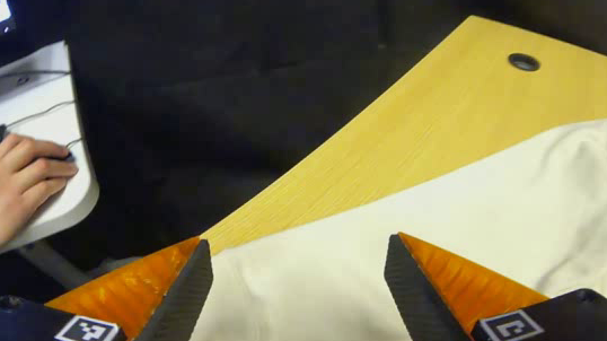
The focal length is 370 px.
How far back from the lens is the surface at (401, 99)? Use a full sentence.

The range from the camera to the surface at (401, 99) is 42.1 cm.

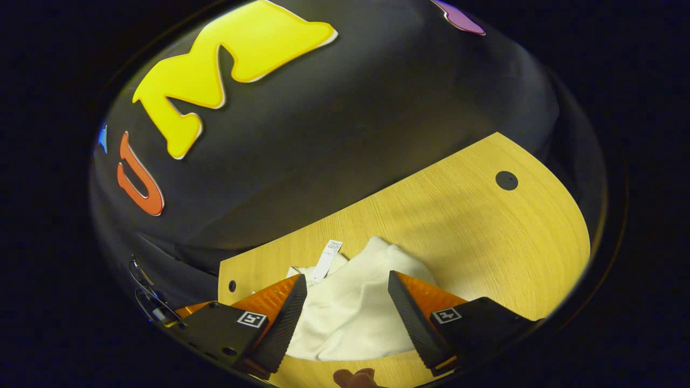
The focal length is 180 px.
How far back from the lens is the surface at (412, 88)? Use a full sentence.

The range from the camera to the surface at (412, 88) is 21.5 cm.

